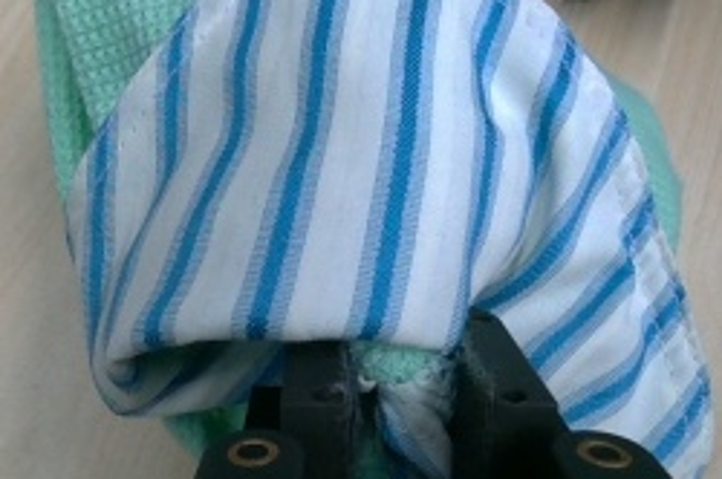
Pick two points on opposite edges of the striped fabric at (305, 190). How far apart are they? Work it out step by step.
Physical size ~ 9.5 cm
Opposite edges: (81, 162), (660, 235)
Apparent size = sqrt((660 - 81)**2 + (235 - 162)**2) = 584 px
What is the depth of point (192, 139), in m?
0.10
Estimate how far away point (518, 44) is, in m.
0.10
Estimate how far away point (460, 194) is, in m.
0.09
